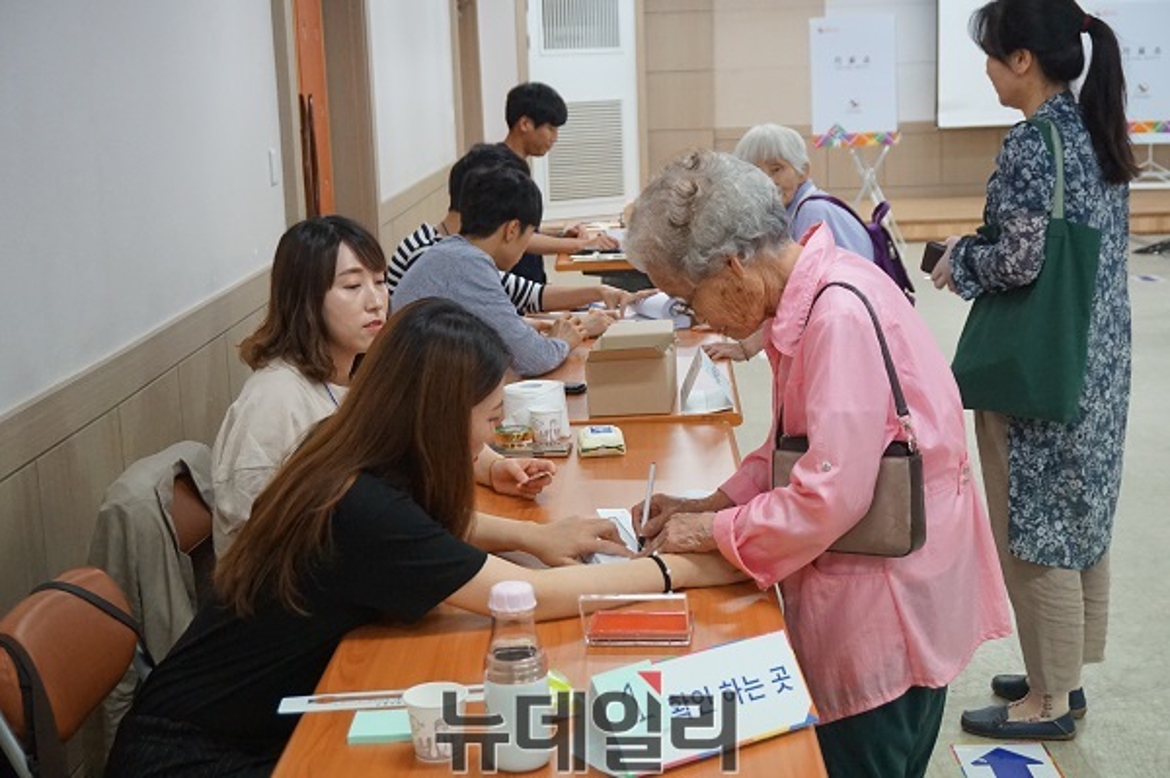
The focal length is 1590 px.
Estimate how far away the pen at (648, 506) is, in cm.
254.4
